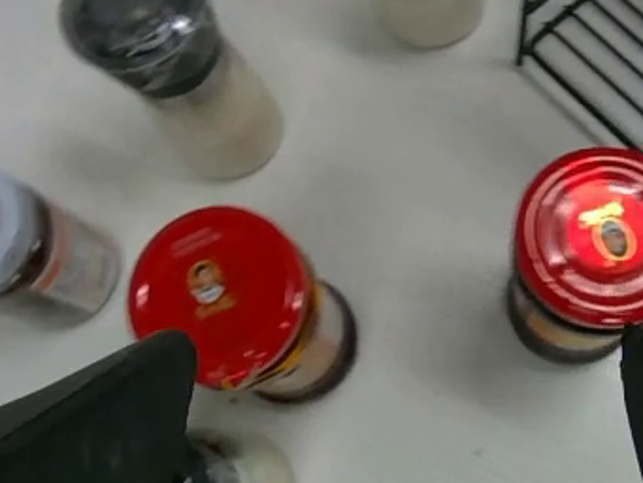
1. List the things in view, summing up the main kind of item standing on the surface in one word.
Containers
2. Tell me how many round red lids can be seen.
Two red lids
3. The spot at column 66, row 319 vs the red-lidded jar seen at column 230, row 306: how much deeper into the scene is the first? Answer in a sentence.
Compared with the red-lidded jar seen at column 230, row 306, the spot at column 66, row 319 is farther from the lens by 15.0 centimetres.
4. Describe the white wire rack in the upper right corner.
The wire rack in the upper right corner is black, not white.
